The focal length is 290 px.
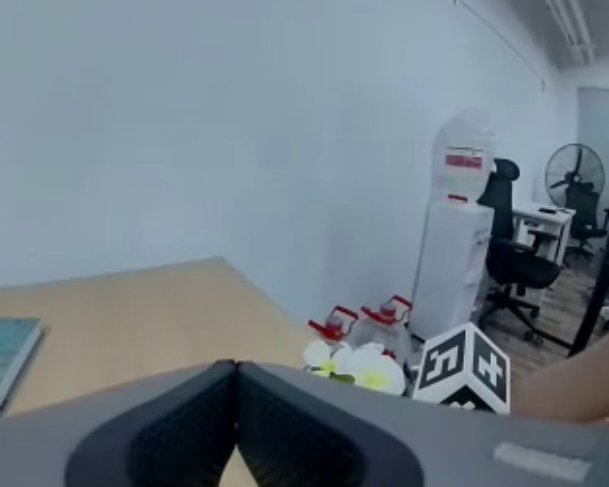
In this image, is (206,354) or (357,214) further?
(357,214)

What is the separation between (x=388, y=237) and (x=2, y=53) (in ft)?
5.429

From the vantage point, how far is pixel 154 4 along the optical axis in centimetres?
60.2

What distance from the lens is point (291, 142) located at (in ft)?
3.295

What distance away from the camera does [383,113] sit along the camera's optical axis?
1.253 meters

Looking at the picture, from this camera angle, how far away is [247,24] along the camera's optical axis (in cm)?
78.7

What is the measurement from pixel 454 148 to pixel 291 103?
99.1cm

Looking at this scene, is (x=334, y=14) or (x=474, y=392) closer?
(x=474, y=392)

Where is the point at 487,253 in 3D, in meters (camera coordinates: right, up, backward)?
(1.226, -0.073, -1.904)

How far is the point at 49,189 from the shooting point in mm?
576

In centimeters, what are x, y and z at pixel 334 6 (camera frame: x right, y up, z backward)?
(16.2, 90.8, -96.6)

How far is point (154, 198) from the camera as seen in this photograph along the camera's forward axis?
0.765 meters

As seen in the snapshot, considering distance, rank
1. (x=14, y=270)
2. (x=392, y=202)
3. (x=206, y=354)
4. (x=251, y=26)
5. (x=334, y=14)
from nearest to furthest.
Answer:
1. (x=206, y=354)
2. (x=14, y=270)
3. (x=251, y=26)
4. (x=334, y=14)
5. (x=392, y=202)

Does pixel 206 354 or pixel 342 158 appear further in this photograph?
pixel 342 158

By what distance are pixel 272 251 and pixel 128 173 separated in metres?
0.573

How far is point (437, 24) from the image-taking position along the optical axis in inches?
54.34

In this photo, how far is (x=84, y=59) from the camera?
0.539m

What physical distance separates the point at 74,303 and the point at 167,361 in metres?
0.322

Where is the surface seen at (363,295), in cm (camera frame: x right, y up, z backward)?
(29.9, -26.2, -150.0)

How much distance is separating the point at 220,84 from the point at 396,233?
3.666ft

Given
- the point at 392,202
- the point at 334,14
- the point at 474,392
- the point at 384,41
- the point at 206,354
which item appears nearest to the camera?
the point at 474,392

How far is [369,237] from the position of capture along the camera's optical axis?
140.0 cm

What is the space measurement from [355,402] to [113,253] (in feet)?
2.821
